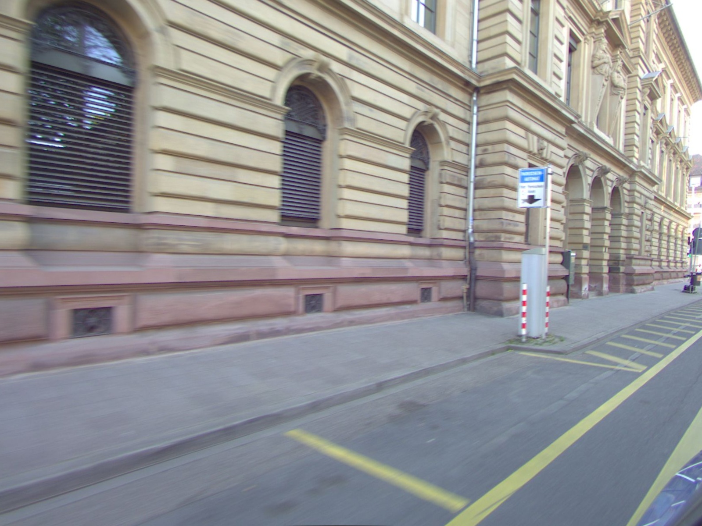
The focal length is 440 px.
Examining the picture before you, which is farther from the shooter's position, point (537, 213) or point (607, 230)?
point (607, 230)

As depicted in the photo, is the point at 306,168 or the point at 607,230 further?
the point at 607,230

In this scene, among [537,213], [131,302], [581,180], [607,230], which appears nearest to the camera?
[131,302]

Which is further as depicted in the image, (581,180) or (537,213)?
(581,180)

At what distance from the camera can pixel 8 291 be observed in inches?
174

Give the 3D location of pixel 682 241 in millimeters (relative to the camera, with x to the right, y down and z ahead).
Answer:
(27063, -1698, 36273)

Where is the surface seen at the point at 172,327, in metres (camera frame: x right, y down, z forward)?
(-2.35, 0.81, 5.67)

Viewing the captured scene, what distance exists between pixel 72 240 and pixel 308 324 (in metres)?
3.57

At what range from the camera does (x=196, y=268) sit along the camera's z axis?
575cm

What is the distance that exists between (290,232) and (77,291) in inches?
135

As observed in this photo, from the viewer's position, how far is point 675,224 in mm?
33678

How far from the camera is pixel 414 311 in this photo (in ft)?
30.8

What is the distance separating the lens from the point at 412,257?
10182 millimetres

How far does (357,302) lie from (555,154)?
8453 mm

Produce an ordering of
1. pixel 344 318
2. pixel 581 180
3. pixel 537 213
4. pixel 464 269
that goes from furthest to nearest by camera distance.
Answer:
pixel 581 180 > pixel 537 213 > pixel 464 269 > pixel 344 318

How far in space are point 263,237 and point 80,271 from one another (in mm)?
2573

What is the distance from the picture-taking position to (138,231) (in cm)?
569

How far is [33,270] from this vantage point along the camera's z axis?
443 centimetres

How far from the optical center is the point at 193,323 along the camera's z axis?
5905 millimetres

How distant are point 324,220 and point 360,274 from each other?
1.20m

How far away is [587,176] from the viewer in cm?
1607

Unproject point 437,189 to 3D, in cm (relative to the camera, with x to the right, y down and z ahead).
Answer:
(210, -174, 1068)

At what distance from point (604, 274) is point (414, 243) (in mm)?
12048
